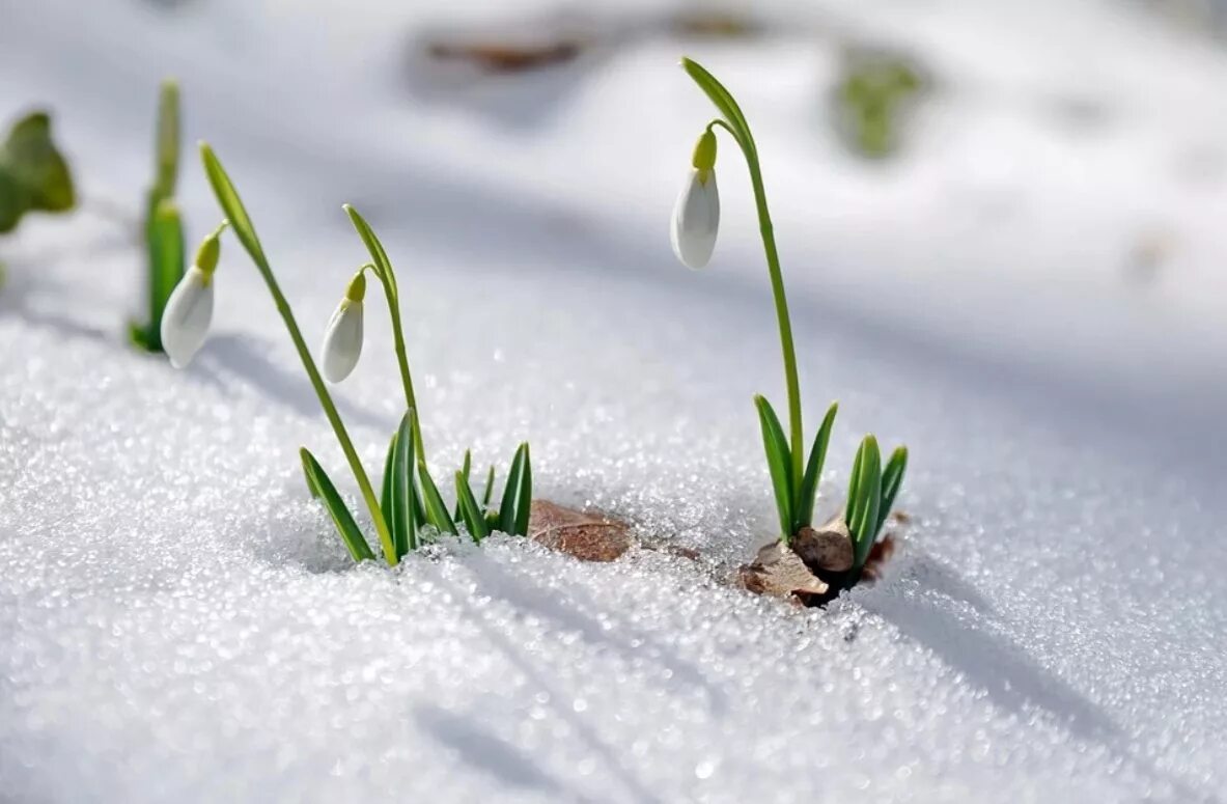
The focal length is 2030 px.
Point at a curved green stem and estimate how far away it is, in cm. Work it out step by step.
Pixel: (767, 232)
Edge pixels: (701, 66), (797, 494)
Span in pixels = sqrt((797 - 701)^2 + (494 - 66)^2) = 439 px
Real span: about 8.2 cm
Distance = focal length * real span / span in pixels = 2030 * 8.2 / 439 = 37.9 cm
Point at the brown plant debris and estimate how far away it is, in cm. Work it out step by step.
Pixel: (504, 54)
Edge pixels: (426, 52), (578, 54)
Span in pixels = sqrt((578 - 426)^2 + (54 - 52)^2) = 152 px
Real span: about 5.7 cm
Distance = focal length * real span / span in pixels = 2030 * 5.7 / 152 = 76.1 cm
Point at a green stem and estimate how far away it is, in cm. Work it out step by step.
Pixel: (296, 337)
Edge pixels: (203, 146), (395, 562)
Span in pixels = sqrt((395 - 203)^2 + (562 - 146)^2) = 458 px
Real span: about 8.2 cm
Distance = focal length * real span / span in pixels = 2030 * 8.2 / 458 = 36.3 cm
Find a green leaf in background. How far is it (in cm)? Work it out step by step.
Pixel: (161, 270)
Edge pixels: (148, 350), (172, 199)
Span in pixels = sqrt((172 - 148)^2 + (350 - 199)^2) = 153 px
Real span: about 3.7 cm
Distance = focal length * real span / span in pixels = 2030 * 3.7 / 153 = 49.1 cm
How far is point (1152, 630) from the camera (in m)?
0.397
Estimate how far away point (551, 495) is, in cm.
43.0
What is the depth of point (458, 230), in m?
0.600
